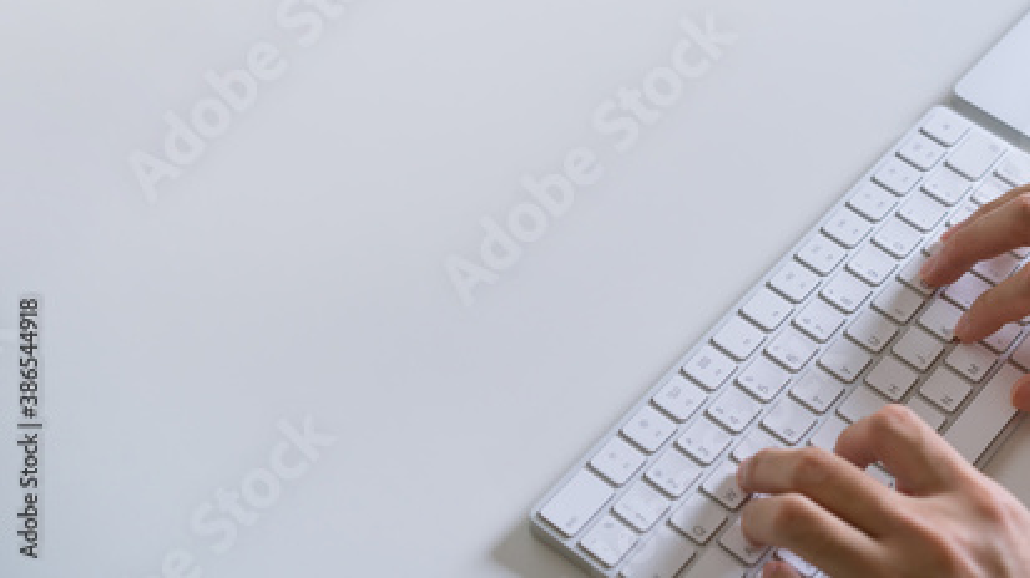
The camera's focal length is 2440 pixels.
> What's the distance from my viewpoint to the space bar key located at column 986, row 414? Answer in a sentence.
The image puts the space bar key located at column 986, row 414 at a depth of 1.139 meters.
